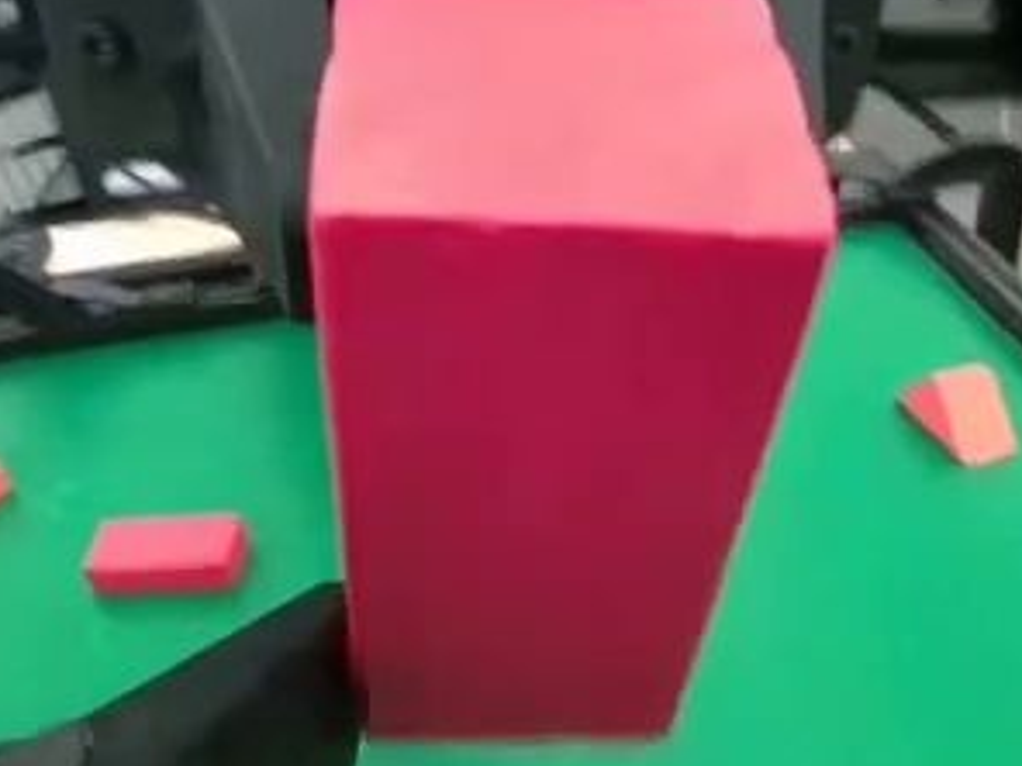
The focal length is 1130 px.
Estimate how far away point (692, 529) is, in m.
0.082
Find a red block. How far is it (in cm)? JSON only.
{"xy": [571, 208], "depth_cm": 6.1}
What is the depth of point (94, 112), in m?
0.133
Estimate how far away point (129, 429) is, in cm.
56.2
